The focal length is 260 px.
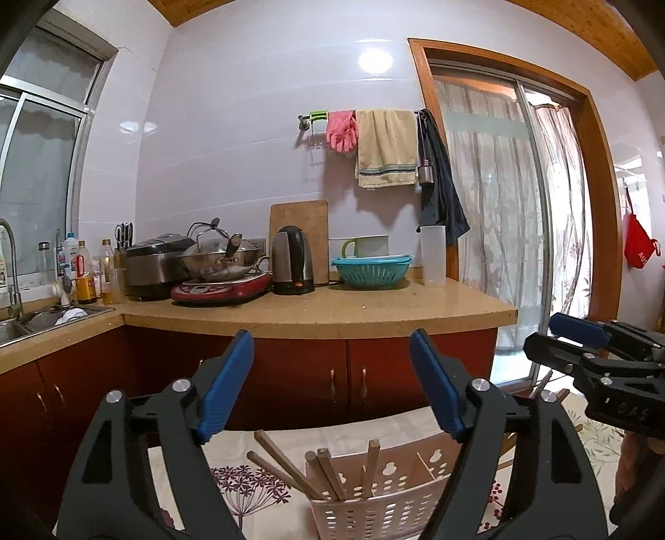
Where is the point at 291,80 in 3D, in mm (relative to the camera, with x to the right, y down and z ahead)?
(-206, -959, 1042)

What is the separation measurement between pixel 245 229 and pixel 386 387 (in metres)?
0.909

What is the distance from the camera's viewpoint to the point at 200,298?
690 millimetres

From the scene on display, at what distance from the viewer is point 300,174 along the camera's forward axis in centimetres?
108.4

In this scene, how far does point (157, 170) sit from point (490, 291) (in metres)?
2.040

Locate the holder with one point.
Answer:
(374, 505)

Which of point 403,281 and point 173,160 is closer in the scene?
point 403,281

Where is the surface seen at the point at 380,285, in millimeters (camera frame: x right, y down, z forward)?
(161, 57, 846)

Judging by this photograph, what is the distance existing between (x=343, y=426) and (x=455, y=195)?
93.2 cm

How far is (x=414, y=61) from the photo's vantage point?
0.960 m

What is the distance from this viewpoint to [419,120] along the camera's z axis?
93.3 cm

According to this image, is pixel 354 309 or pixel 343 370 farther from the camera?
pixel 354 309

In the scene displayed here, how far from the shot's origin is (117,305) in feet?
2.325

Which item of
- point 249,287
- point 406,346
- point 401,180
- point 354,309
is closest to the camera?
point 406,346

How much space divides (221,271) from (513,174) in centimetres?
159.2

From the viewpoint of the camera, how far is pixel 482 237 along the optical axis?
1.227m

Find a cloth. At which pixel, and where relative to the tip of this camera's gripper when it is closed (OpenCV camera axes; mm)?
[249, 478], offset (-132, 303, 161)

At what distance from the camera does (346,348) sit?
0.554m

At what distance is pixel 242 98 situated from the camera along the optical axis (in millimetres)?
1077
